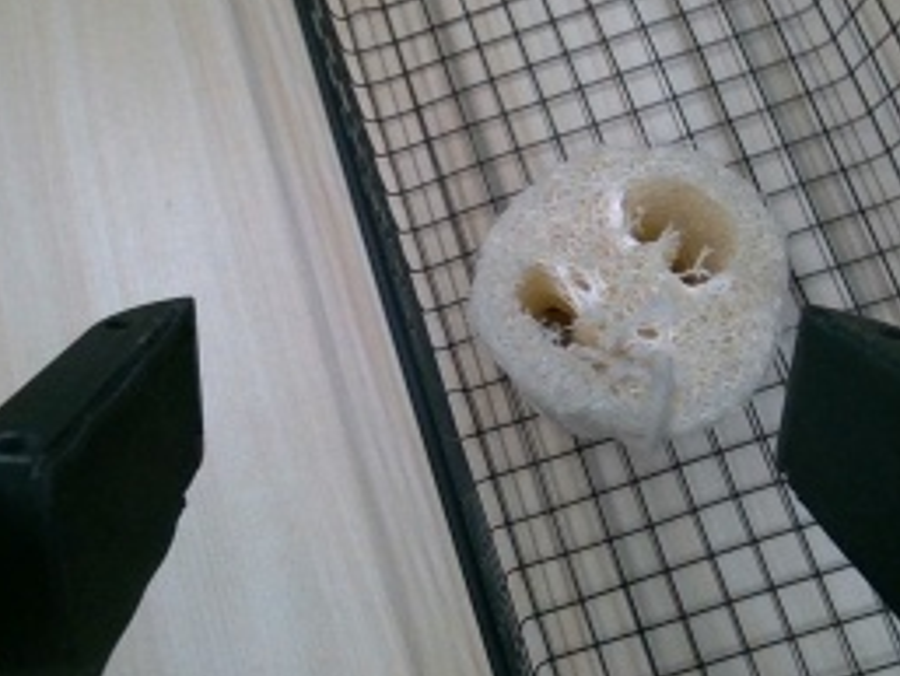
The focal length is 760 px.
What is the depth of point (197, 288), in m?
0.247
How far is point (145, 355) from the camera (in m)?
0.080
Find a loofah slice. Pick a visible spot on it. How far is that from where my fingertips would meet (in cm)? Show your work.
Where the fingertips would meet: at (475, 327), depth: about 11.2 cm
Loofah slice: at (628, 285), depth: about 15.1 cm
Forward = object depth - fingertip depth = 15.1 - 11.2 = 3.9 cm
Right of the fingertips: about 3.3 cm
Down from the fingertips: about -0.6 cm
Distance = sqrt(forward^2 + right^2 + down^2) = sqrt(3.9^2 + 3.3^2 + (-0.6)^2) = 5.1 cm
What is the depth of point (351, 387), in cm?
23.5
